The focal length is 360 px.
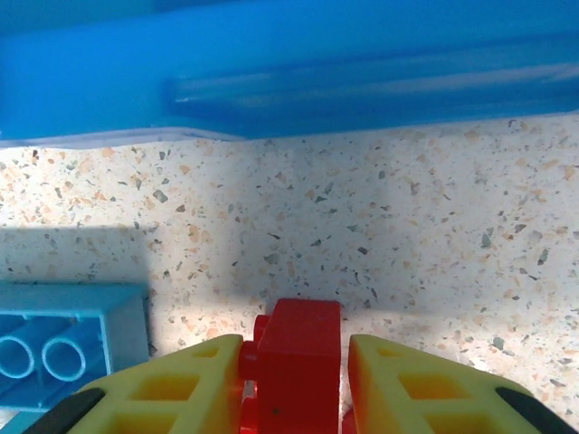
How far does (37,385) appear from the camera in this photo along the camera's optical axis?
0.344 feet

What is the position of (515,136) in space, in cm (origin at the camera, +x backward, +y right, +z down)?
(-9.5, 6.1, -2.3)

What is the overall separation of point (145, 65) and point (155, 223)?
71mm

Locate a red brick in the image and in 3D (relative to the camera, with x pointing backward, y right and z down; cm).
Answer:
(294, 362), at (-8.1, 0.1, 3.3)

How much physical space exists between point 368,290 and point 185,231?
2.34 inches

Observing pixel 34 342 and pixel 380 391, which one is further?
pixel 34 342

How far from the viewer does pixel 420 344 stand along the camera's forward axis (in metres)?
0.11

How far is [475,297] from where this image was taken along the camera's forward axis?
0.338 ft

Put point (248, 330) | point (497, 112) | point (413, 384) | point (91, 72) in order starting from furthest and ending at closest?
point (248, 330) → point (497, 112) → point (413, 384) → point (91, 72)

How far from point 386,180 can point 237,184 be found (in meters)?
0.04

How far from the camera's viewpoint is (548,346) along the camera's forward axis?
103 millimetres

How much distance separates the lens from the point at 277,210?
0.11m

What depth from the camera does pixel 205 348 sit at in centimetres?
8.1

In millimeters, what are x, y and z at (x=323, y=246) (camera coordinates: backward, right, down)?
(-107, 10, 8)

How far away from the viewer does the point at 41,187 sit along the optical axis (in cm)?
11.6

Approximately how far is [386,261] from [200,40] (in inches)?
3.12

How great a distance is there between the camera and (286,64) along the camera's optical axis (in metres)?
0.05

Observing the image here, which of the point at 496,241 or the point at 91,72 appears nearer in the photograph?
the point at 91,72
